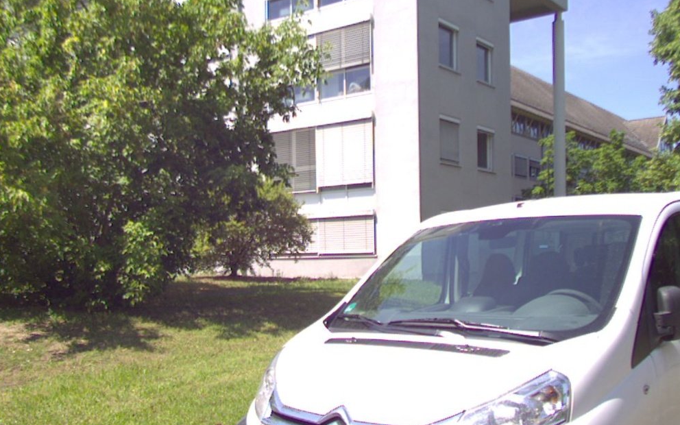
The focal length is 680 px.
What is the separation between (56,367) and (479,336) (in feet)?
20.2

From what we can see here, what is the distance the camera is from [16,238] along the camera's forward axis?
11.1m

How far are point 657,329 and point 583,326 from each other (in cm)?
41

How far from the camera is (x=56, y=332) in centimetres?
902

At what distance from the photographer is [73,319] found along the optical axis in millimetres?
9678

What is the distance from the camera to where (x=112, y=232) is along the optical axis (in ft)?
36.8

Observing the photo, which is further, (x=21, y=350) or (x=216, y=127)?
(x=216, y=127)

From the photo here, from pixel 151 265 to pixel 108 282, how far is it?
3.55 feet

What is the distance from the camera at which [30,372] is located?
7.52m

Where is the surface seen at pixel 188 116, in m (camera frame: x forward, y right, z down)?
(10.14, -2.27, -1.39)

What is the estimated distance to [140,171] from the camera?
10877 millimetres

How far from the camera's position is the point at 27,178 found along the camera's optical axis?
9490 millimetres

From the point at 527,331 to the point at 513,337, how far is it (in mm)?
90

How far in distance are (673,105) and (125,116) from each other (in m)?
15.4

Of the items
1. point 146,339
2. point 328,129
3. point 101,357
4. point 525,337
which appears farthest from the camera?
point 328,129

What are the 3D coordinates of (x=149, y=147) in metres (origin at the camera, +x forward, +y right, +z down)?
(9.65, -2.72, -0.89)

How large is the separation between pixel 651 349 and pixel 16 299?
34.2ft

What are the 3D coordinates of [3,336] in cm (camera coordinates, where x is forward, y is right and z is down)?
(873, -450, 160)

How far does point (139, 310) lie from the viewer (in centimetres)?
1052

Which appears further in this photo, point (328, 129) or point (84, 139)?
point (328, 129)

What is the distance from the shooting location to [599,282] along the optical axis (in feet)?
14.6

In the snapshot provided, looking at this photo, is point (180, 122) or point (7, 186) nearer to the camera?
point (7, 186)

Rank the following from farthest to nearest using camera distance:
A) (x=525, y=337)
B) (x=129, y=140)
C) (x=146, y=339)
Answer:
(x=129, y=140) → (x=146, y=339) → (x=525, y=337)
